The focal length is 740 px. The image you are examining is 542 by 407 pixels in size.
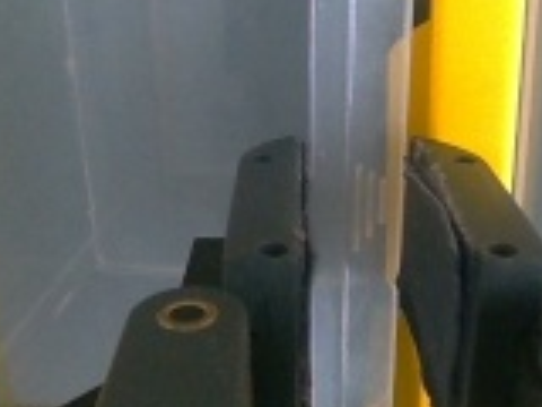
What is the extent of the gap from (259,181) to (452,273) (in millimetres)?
27

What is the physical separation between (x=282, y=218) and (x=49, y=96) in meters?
0.076

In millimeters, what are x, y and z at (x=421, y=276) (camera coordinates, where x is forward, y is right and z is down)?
(88, 18, 9)

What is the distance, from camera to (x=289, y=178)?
92 millimetres

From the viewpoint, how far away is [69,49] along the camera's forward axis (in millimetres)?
140

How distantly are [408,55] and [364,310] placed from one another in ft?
0.105

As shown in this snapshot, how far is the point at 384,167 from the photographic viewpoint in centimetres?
8.8

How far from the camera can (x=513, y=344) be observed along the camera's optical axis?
3.03 inches

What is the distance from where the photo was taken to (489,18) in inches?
3.40

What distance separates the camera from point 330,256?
0.091m

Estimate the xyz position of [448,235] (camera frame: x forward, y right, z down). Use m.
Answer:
(0.081, 0.020, 0.004)

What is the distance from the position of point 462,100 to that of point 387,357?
34 mm

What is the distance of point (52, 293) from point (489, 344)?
0.104m

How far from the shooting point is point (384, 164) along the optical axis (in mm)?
87

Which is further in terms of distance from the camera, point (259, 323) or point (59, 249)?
point (59, 249)

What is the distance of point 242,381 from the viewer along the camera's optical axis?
6.5cm

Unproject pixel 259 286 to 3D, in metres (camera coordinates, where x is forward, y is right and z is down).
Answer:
(0.078, -0.001, 0.009)

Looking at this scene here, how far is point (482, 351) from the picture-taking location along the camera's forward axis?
0.254ft

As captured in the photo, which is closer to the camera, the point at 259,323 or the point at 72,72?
the point at 259,323
